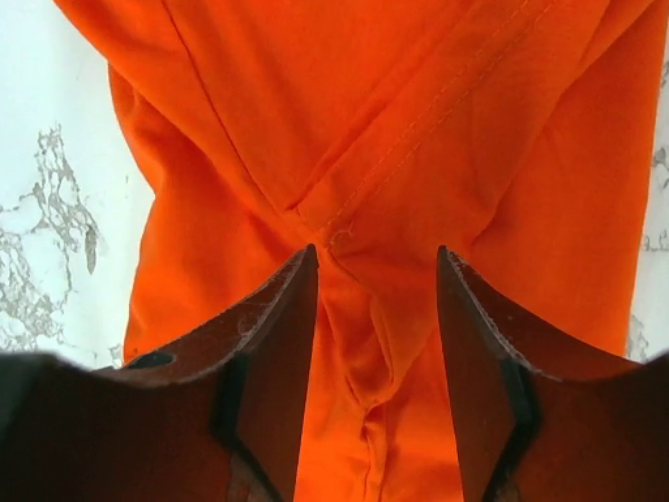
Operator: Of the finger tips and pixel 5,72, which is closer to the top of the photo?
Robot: Pixel 5,72
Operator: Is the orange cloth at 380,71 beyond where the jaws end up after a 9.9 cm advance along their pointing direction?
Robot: No
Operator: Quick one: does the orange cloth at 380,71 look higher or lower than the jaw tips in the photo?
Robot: Higher
